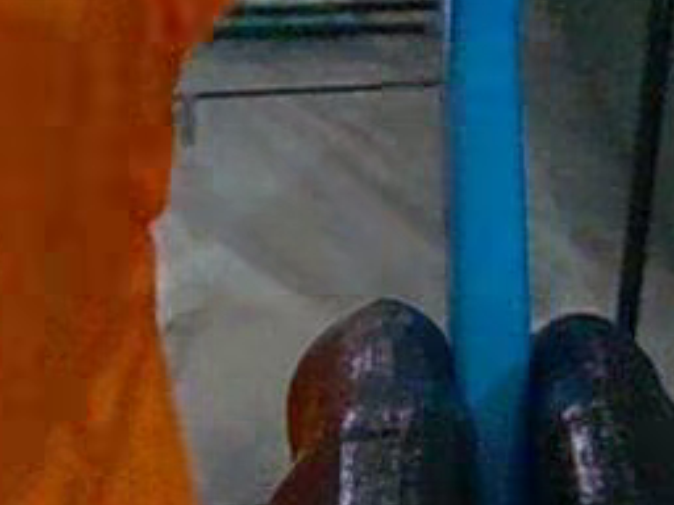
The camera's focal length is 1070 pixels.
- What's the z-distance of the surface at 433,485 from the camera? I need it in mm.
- approximately 67 mm
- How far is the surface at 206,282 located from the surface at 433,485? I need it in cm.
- approximately 113.5 cm
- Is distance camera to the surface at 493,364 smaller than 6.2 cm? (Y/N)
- N
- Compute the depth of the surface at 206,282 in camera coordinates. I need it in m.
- approximately 1.192 m
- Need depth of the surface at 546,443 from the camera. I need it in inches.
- approximately 3.0 in
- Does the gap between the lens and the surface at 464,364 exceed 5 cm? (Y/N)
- Y
